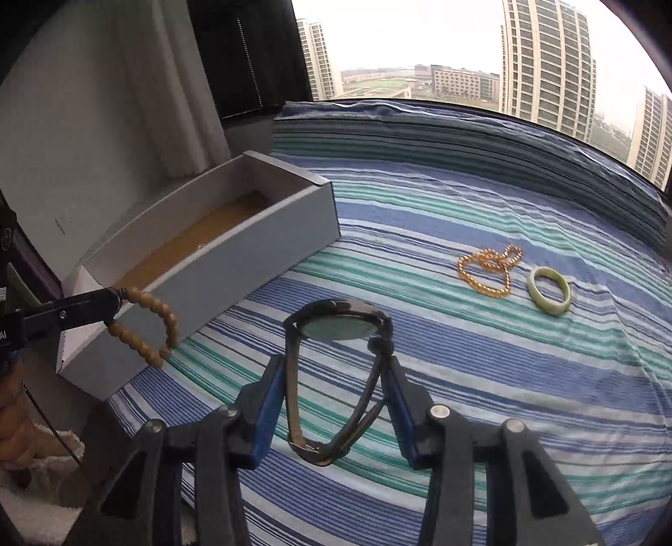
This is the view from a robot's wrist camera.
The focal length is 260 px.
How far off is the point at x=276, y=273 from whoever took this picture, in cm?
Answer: The point at x=276, y=273 sits about 37.0cm away.
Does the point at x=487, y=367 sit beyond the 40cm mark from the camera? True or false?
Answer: false
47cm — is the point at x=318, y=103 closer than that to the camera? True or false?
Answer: false
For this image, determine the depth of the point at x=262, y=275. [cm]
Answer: 35.5cm.
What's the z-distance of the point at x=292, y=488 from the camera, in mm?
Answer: Looks like 180mm.
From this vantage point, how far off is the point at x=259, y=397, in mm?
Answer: Somewhere near 79mm.
